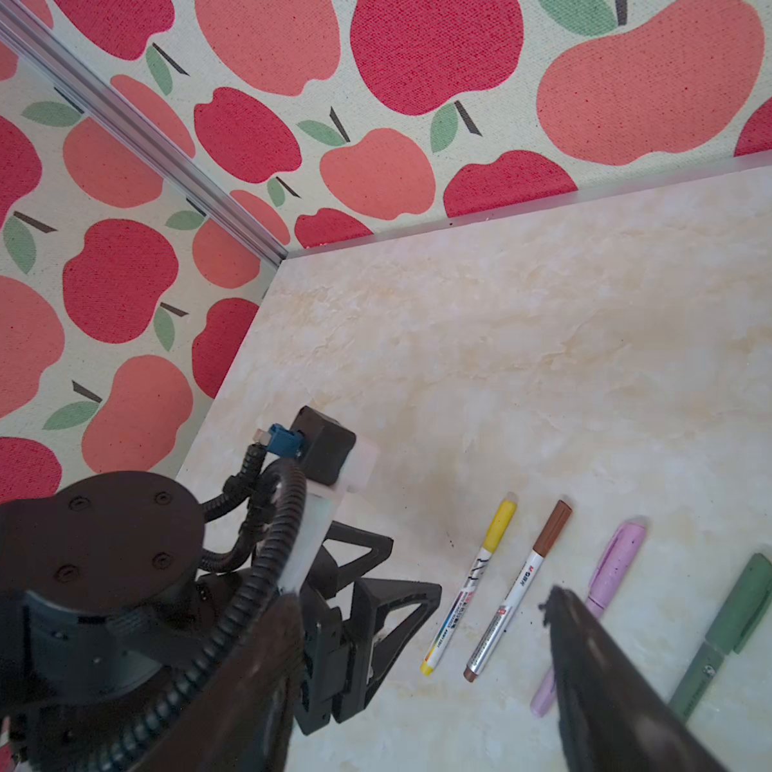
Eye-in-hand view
Input: If a person described the yellow pen cap at 505,510 as being to the left of the slim pale sage-green plastic pen at 736,620 here, did they make an error?
Output: no
Input: In the camera image, which one lacks the other on its right side: the slim pale sage-green plastic pen at 736,620 or the yellow pen cap at 505,510?
Output: the slim pale sage-green plastic pen
